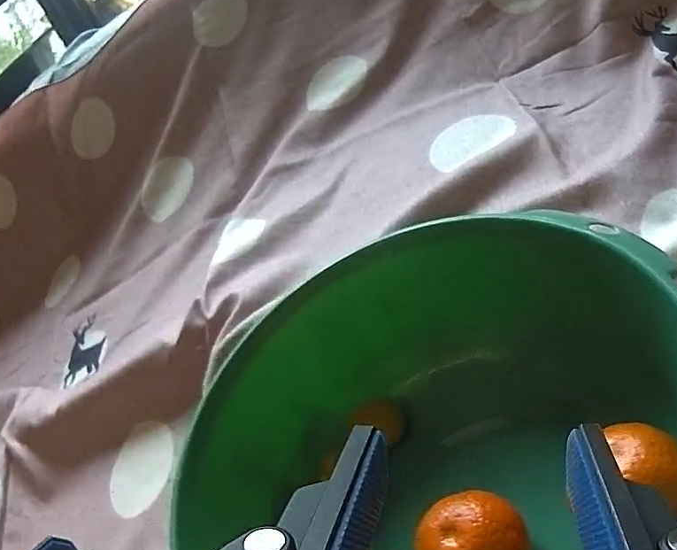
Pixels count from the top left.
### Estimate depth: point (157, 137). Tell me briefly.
The range from the camera to point (157, 137) is 0.568m.

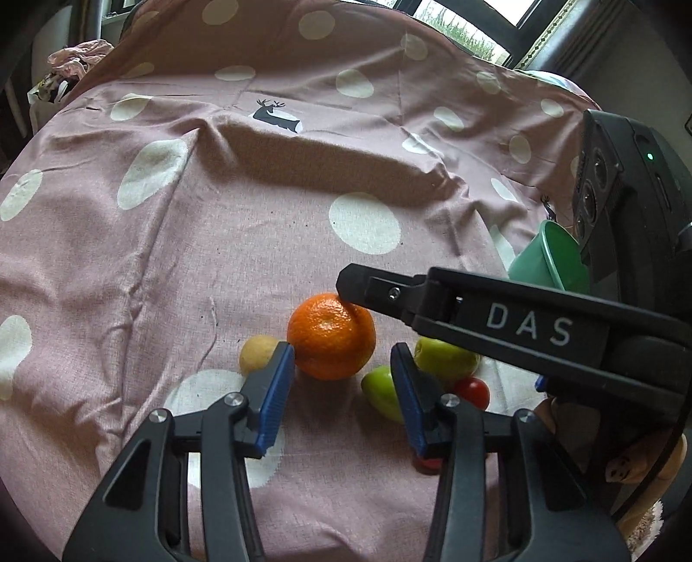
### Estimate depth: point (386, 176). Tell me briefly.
The range from the camera to point (386, 176) is 0.241m.

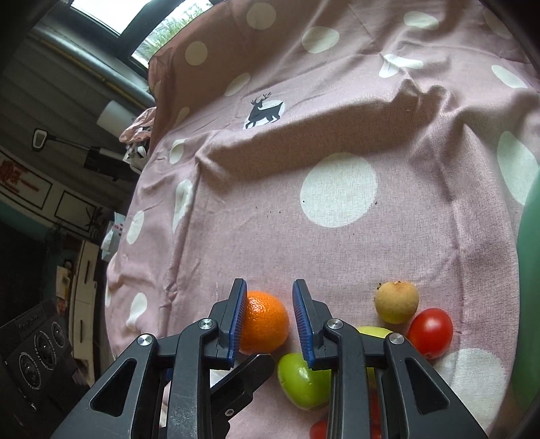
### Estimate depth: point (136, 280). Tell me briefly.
The range from the camera to point (136, 280) is 0.285m.

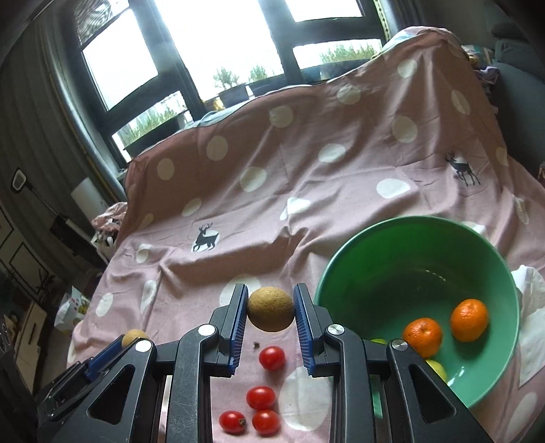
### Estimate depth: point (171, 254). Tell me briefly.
The range from the camera to point (171, 254) is 0.386m.

